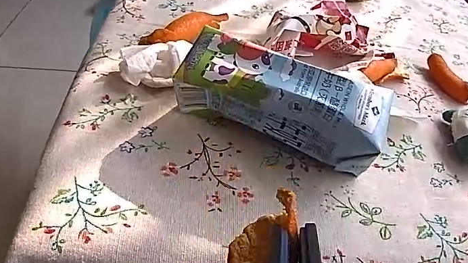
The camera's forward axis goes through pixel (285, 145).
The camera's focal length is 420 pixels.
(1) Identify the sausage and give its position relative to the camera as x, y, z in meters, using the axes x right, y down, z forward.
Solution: [0.155, -0.051, 0.367]
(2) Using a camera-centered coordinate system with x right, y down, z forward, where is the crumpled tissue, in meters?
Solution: [-0.090, -0.045, 0.267]
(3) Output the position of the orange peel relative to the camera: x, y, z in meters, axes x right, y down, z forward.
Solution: [-0.009, 0.034, 0.120]
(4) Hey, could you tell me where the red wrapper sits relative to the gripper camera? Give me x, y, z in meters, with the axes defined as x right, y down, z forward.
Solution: [0.028, -0.077, 0.301]
